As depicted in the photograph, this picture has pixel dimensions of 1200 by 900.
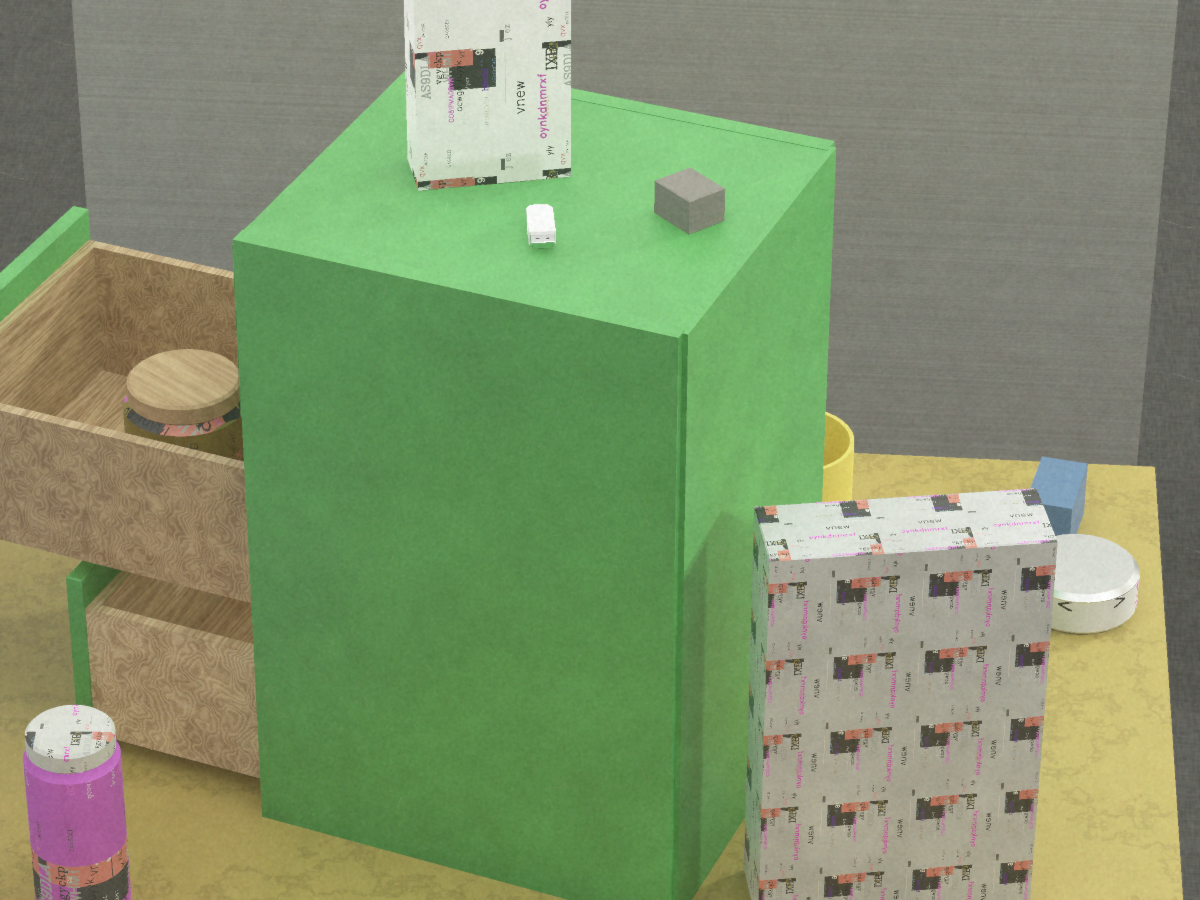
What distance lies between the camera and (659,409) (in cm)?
242.1

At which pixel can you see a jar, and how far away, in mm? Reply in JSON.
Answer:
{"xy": [76, 806], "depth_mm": 2546}

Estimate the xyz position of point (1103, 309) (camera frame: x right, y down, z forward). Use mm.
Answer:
(415, -116, 3369)

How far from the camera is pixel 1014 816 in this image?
260.4 cm

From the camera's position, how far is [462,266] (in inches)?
96.84

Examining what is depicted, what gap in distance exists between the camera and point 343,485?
254.9 cm

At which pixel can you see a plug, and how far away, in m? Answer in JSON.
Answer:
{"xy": [540, 226], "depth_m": 2.482}

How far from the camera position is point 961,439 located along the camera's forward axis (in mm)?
3448

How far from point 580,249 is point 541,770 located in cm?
35.0

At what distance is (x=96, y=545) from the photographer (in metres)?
2.689

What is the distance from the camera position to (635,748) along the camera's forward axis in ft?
8.407

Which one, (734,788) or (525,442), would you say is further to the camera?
(734,788)

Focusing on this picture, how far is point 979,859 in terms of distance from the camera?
2619mm

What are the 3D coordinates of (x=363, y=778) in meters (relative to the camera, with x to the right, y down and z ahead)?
(-0.155, 0.215, 2.669)

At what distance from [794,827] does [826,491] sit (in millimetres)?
372

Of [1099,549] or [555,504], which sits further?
[1099,549]

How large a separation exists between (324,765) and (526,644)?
0.201m

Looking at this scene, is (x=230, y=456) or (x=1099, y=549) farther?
(x=1099, y=549)

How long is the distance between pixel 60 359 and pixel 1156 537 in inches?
32.04
